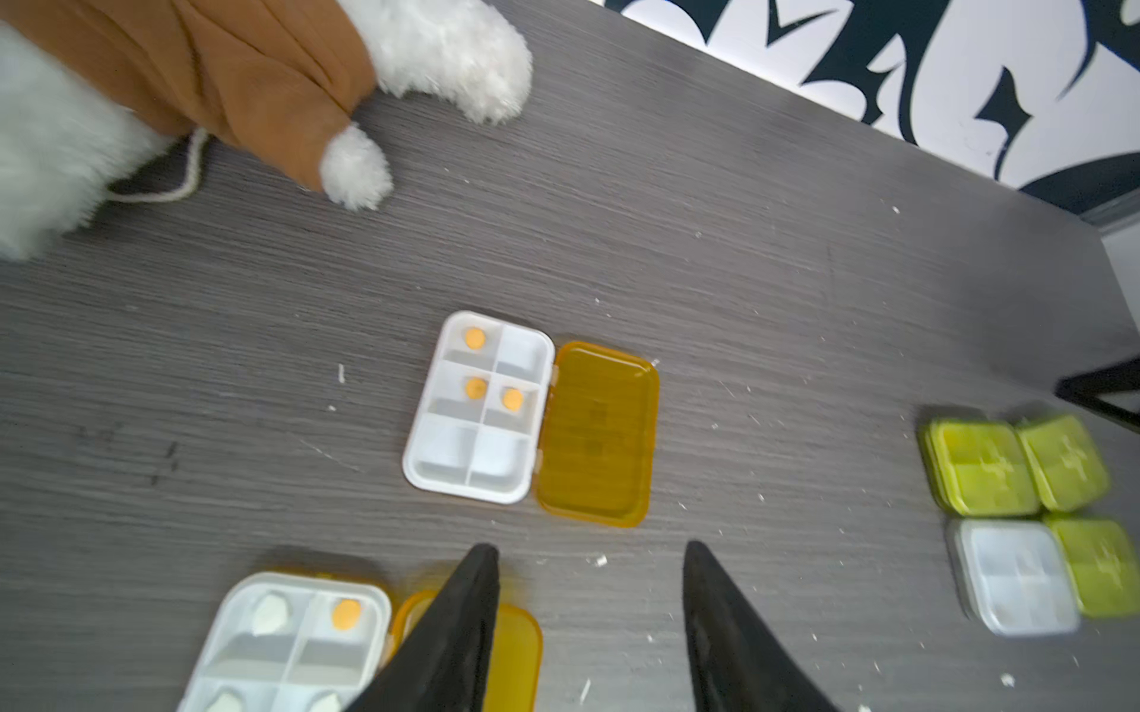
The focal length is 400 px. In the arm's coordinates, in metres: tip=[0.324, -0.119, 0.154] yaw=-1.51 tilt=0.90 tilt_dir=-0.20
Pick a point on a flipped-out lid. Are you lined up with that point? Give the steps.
Flipped-out lid: pixel (599, 426)
Where the gripper would land if lowered straight down: (500, 540)
Gap right in the picture ≈ 0.058 m
Gap up in the picture ≈ 0.062 m
Picture right, in the arm's axes = (cos(yaw), sin(yaw)) = (cos(-1.51), sin(-1.51)) = (0.061, -0.998)
Picture up, in the arm's axes = (-sin(yaw), cos(yaw)) = (0.998, 0.061)
Move = gap right × picture right + gap up × picture up = 0.058 × (0.061, -0.998) + 0.062 × (0.998, 0.061) = (0.065, -0.054) m
New position = tip + move = (0.324, -0.119) + (0.065, -0.054) = (0.389, -0.173) m
Length of the move = √(0.065² + (-0.054)²) = 0.085 m
Lined up (within 0.02 m)? 0.085 ≥ 0.02, so no
